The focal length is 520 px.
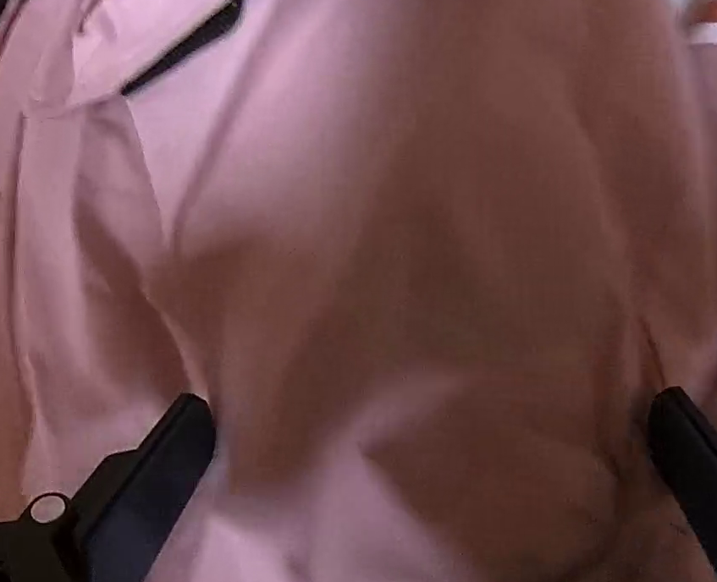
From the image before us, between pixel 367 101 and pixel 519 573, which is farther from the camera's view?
pixel 367 101

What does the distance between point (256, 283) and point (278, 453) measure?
37 mm

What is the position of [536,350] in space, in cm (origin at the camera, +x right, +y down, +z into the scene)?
(3.4, 1.2, 9.5)

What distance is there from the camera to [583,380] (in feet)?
0.303

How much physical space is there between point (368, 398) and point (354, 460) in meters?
0.013

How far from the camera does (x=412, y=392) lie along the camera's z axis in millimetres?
100

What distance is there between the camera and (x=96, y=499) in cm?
7.9

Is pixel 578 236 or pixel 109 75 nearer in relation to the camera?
pixel 578 236

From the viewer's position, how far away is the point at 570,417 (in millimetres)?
92

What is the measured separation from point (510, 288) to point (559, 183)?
0.024m

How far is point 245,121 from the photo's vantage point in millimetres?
122

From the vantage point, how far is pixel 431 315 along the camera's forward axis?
10.3 centimetres

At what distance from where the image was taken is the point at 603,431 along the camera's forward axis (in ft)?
0.299

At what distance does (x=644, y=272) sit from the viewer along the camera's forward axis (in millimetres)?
93

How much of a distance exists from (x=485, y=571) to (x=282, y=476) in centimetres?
4.5

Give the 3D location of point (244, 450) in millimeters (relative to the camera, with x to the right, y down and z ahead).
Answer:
(-25, 34, 107)

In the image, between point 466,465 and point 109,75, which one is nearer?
point 466,465

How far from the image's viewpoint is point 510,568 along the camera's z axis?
0.290 feet

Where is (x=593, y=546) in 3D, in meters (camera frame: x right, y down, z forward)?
(0.045, 0.053, 0.088)

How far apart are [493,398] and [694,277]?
0.048 metres

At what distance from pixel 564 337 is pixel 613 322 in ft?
0.033
